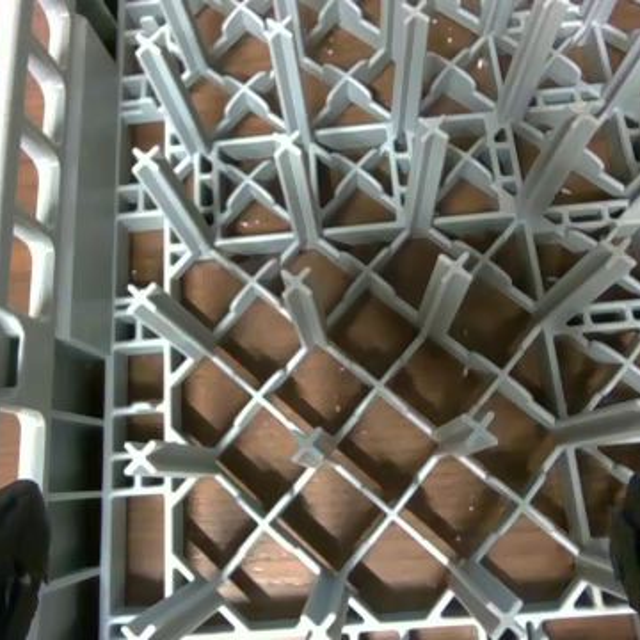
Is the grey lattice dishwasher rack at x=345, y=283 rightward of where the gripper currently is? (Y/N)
Y
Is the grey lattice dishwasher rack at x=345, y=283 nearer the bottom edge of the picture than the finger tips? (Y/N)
N.
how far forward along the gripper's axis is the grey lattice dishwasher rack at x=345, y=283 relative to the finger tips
It's 19.3 centimeters.
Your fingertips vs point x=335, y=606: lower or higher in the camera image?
In the camera image, the fingertips appear higher than point x=335, y=606.
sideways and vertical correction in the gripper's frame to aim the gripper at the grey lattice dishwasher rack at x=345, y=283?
It's 1.0 centimeters right and 3.2 centimeters down.
